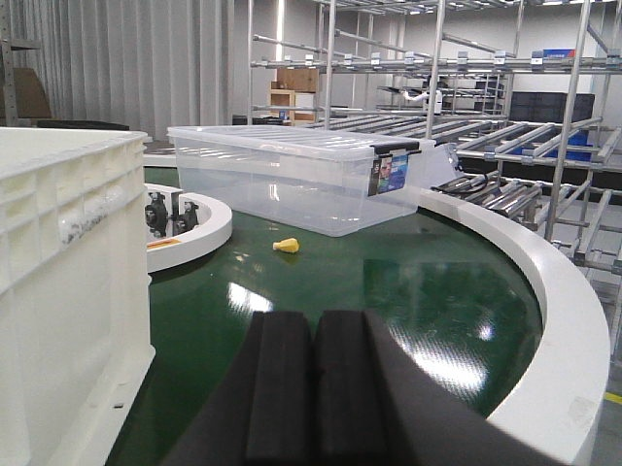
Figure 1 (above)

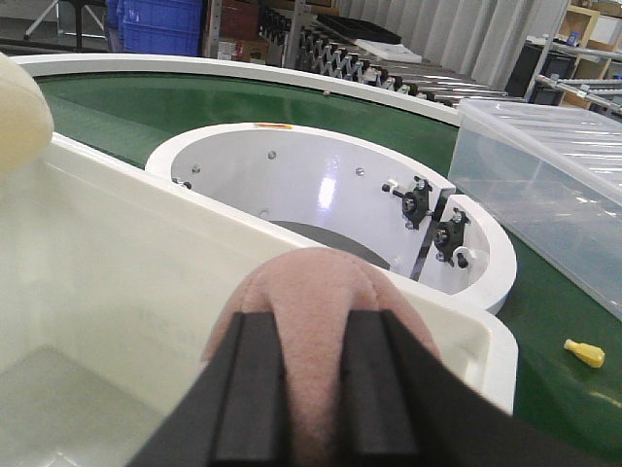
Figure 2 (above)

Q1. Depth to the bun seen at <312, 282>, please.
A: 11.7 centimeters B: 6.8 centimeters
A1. A

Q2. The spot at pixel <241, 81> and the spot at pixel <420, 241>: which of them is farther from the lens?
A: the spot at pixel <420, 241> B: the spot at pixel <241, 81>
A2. B

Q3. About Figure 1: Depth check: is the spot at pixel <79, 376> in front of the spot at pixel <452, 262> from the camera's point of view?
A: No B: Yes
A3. B

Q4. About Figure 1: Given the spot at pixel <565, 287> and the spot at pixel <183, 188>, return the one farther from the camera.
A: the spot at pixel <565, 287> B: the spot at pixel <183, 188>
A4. B

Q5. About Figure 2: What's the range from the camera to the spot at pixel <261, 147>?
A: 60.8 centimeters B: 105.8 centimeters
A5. B

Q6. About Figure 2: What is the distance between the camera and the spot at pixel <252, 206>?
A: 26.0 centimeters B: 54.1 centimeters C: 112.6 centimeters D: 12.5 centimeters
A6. C

